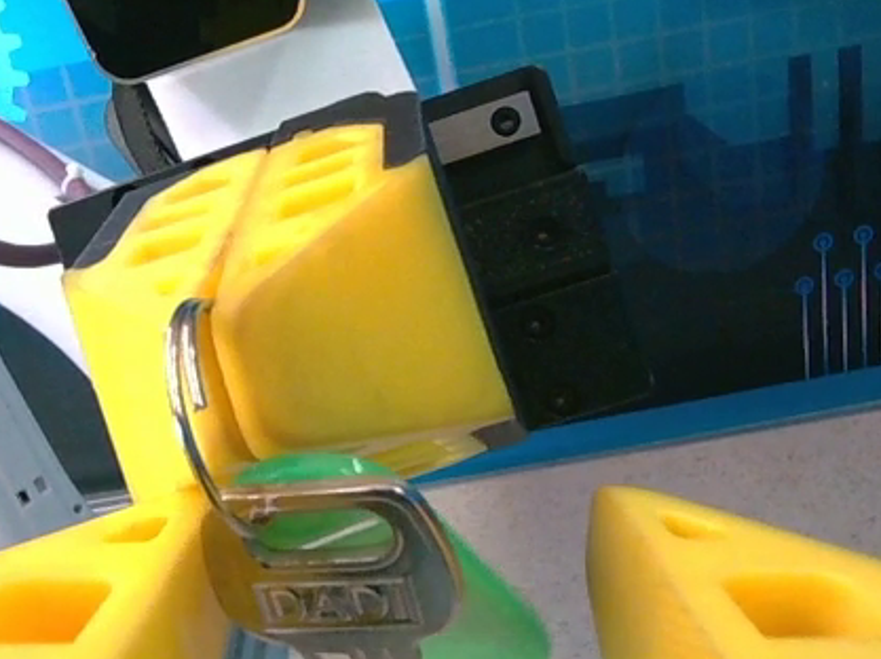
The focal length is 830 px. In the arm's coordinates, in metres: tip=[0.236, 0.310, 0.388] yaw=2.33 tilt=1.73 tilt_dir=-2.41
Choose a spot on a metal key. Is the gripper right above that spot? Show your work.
Metal key: at (360, 605)
Spot straight below the gripper: (410, 529)
Gap right in the image: about -0.005 m
Gap up in the image: about -0.011 m
Image right, in the arm's axes = (cos(yaw), sin(yaw)) = (cos(2.33), sin(2.33)) = (-0.688, 0.725)
Image up, in the arm's axes = (-sin(yaw), cos(yaw)) = (-0.725, -0.688)
Move = gap right * image right + gap up * image up = -0.005 * (-0.688, 0.725) + (-0.011) * (-0.725, -0.688) = (0.011, 0.004) m
New position = tip + move = (0.236, 0.310) + (0.011, 0.004) = (0.247, 0.314) m
Length of the move = sqrt(0.011^2 + 0.004^2) = 0.012 m
Lined up (within 0.02 m)? 0.012 < 0.02, so yes
